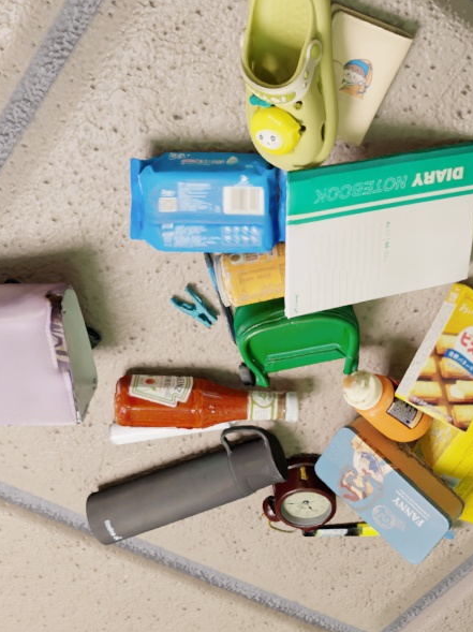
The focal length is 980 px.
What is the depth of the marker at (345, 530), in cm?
128.7
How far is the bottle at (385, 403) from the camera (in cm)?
108.7
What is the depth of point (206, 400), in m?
1.075
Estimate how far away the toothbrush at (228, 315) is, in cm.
106.8
